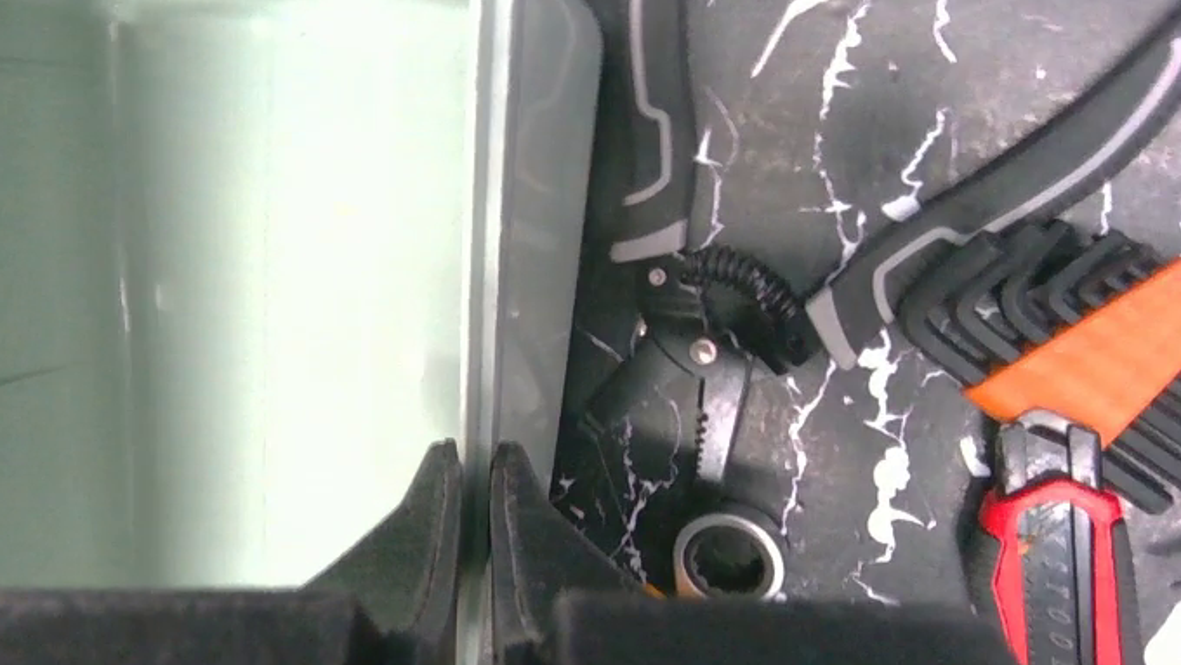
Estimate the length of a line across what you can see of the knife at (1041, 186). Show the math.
Physical size ~ 1.8 cm
Edge pixels: (1011, 148), (1060, 211)
Apparent size = sqrt((1060 - 1011)**2 + (211 - 148)**2) = 80 px
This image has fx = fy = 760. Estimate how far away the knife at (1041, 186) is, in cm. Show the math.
Distance = focal length * physical size / apparent size = 760 * 1.8 / 80 = 17.1 cm
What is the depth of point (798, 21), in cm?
18.6
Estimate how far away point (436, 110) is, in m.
0.223
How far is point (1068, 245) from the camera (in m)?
0.171
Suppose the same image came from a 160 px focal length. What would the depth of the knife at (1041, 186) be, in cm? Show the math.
Distance = focal length * physical size / apparent size = 160 * 1.8 / 80 = 3.6 cm
